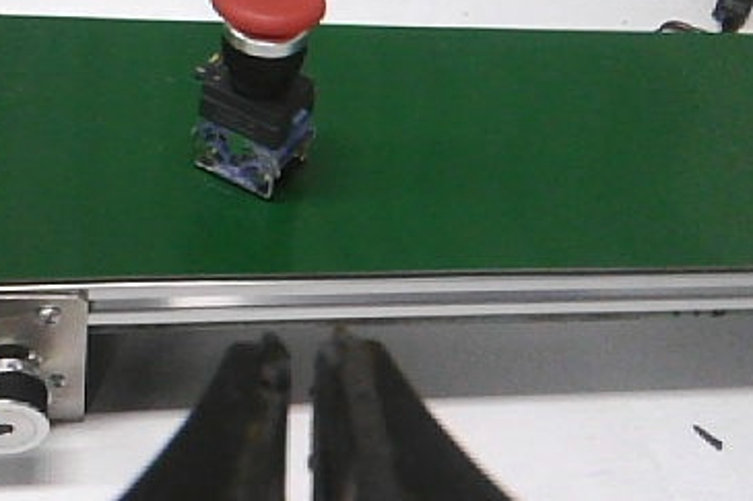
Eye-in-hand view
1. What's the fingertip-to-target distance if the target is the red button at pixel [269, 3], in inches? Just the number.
9.0
